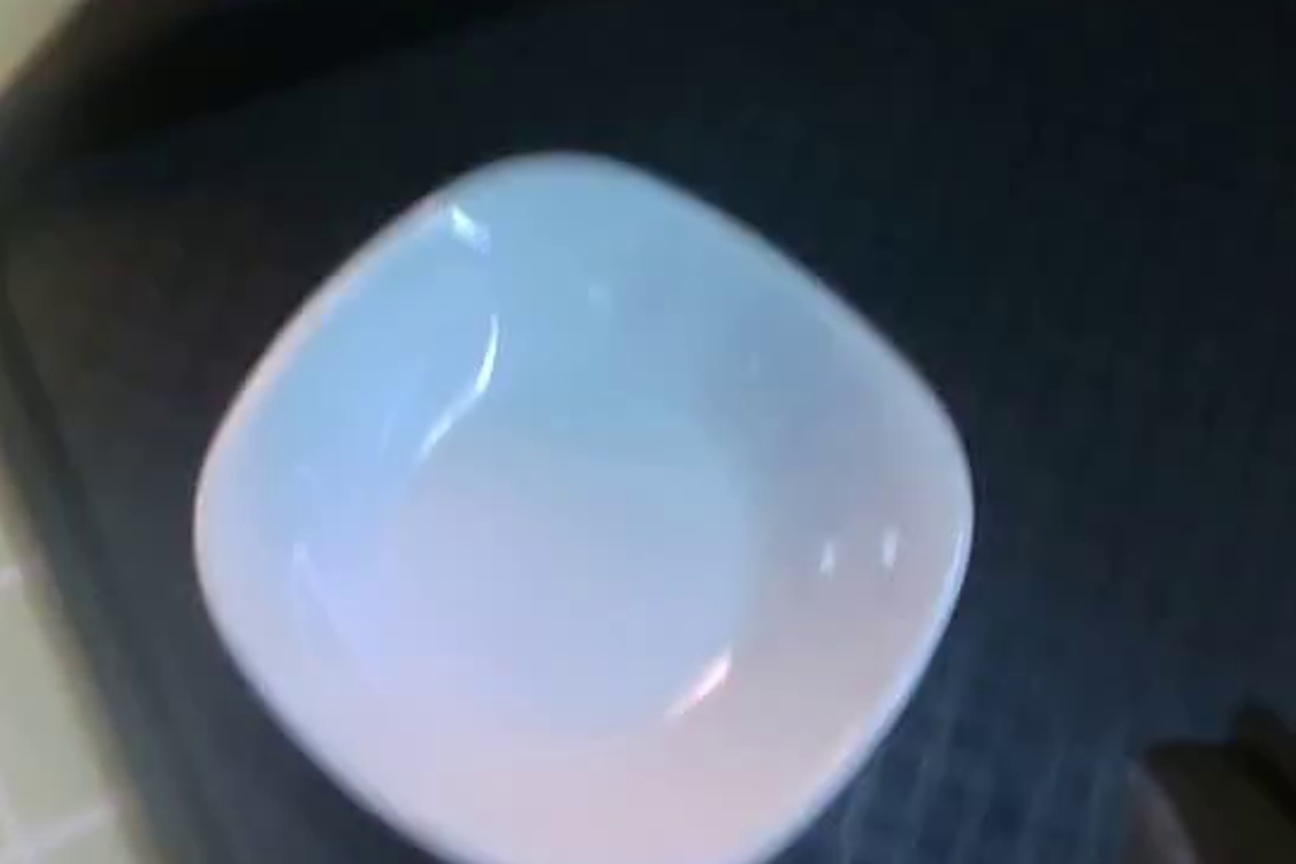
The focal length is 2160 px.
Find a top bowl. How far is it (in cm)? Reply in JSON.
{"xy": [584, 481], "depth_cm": 41.9}
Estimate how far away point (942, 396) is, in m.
0.436
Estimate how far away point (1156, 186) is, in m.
0.458
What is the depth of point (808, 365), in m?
0.408
